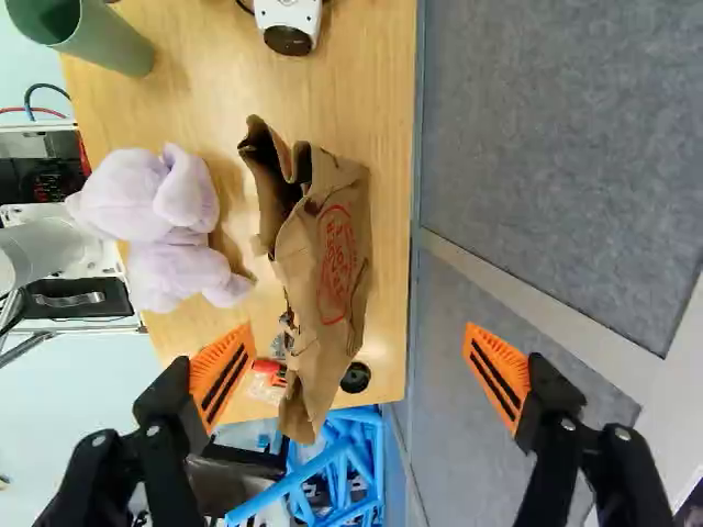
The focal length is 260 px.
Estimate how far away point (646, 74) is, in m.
0.156
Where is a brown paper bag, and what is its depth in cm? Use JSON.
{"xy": [311, 255], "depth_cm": 28.4}
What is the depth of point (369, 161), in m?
0.500
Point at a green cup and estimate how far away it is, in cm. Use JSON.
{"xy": [81, 27], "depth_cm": 25.8}
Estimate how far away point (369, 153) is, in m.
0.494
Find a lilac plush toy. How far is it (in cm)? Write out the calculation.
Position in the image: (145, 200)
Edge pixels: (122, 149), (180, 300)
Size in pixels = √((180 − 122)² + (300 − 149)²) = 162 px
Physical size ≈ 22.8 cm
Depth = focal length × physical size ÷ size in pixels = 260 × 22.8 ÷ 162 = 36.6 cm
